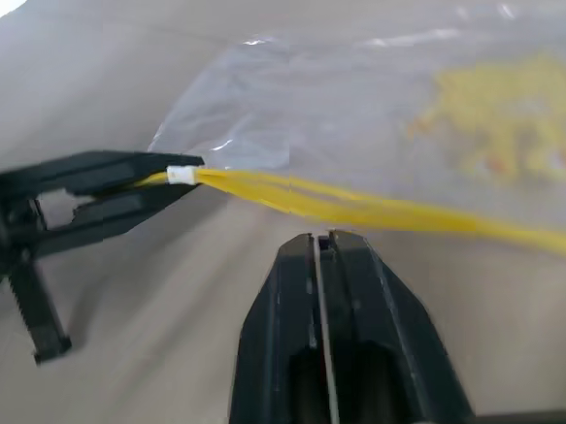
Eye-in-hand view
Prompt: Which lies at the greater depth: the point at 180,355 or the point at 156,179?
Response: the point at 156,179

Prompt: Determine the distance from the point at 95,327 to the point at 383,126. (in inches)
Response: ~6.6 in

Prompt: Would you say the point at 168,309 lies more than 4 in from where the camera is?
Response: yes

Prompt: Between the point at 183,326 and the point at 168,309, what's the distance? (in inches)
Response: ~0.5 in

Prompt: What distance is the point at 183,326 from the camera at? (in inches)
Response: ~6.4 in

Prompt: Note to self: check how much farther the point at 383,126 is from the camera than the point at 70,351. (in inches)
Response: ~1.1 in

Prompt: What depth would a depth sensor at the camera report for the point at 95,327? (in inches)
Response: ~6.7 in

